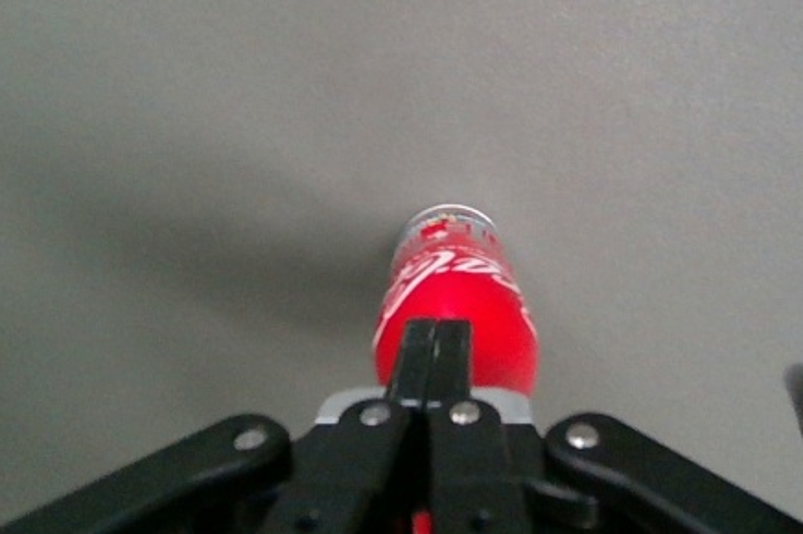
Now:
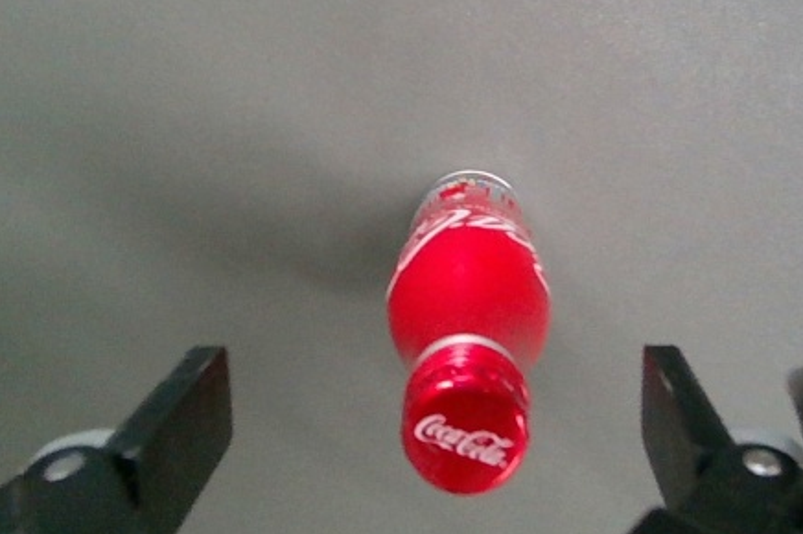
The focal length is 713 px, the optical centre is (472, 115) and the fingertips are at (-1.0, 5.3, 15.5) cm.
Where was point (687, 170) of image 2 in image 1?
[663, 198]
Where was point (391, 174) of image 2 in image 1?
[369, 208]
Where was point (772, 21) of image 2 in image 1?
[742, 51]
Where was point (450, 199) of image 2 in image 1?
[432, 238]
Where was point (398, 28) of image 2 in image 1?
[376, 62]
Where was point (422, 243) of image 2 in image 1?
[408, 290]
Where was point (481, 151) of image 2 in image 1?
[460, 184]
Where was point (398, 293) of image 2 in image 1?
[385, 344]
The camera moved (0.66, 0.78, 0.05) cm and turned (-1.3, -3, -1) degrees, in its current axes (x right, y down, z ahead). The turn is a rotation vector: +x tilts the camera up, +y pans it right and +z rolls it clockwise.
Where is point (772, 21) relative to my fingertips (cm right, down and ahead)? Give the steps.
Same point in image 1: (742, 51)
Lens distortion: small, but there's too little parallax to triangulate reliably
Depth ≈ 31.9 cm
Right of the camera = (x - centre x) × depth / focal length = (772 - 472) × 31.9 / 713 = 13.4 cm
Down from the camera = (y - centre y) × depth / focal length = (21 - 115) × 31.9 / 713 = -4.2 cm
Offset = (right, down, depth) - fingertips = (13.4, -4.2, 31.9) - (-1.0, 5.3, 15.5) = (14.4, -9.5, 16.4) cm
Would the fingertips close on that exact spot? no
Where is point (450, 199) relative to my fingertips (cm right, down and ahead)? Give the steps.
Same point in image 1: (432, 238)
Lens distortion: small
Corrected for the turn = (432, 238) rotated by (1.3, 3, 1) degrees = (467, 221)
Shift in y = 221 - 199 = 22 px
Pixels from centre = 221 - 115 = 106 px
Depth = (focal length × move down - pixels from centre × move ahead) / shift = (713 × 0.78 - 106 × 0.05) / 22 = (556.14 - 5.3) / 22 = 550.84 / 22 = 25.0 cm
Right of the camera = (x - centre x) × depth / focal length = (450 - 472) × 25.0 / 713 = -0.8 cm
Down from the camera = (y - centre y) × depth / focal length = (199 - 115) × 25.0 / 713 = 2.9 cm
Offset = (right, down, depth) - fingertips = (-0.8, 2.9, 25.0) - (-1.0, 5.3, 15.5) = (0.2, -2.4, 9.5) cm
Would the fingertips close on that exact spot? no
